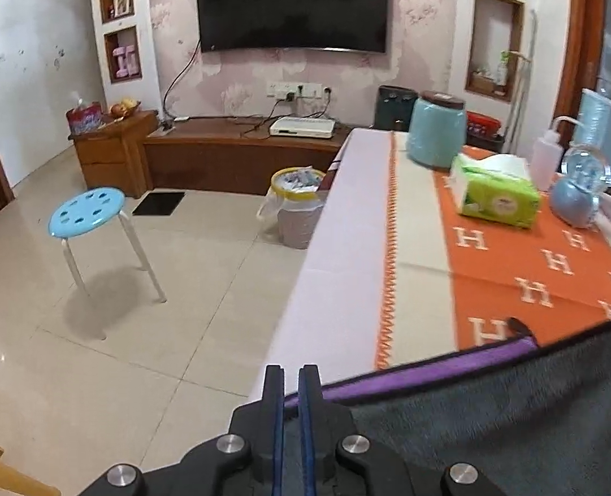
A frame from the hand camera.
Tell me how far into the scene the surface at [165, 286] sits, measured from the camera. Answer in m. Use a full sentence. The z-distance from the camera to the surface at [165, 286] is 1.427 m.
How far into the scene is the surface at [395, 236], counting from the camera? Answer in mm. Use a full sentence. Relative to the camera, the surface at [395, 236] sits at a depth of 440 mm.
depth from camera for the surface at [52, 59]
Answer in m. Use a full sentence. The surface at [52, 59] sits 2.289 m from the camera.
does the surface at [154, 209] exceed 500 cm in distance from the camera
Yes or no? no
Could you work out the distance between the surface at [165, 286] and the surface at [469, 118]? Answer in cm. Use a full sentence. The real-world distance between the surface at [165, 286] and the surface at [469, 118] is approximately 164.7 cm.
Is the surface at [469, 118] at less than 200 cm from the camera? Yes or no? yes
